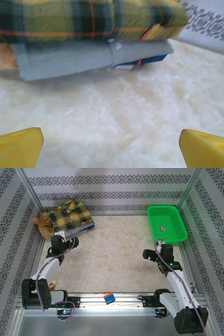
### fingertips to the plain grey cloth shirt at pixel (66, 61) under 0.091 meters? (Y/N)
N

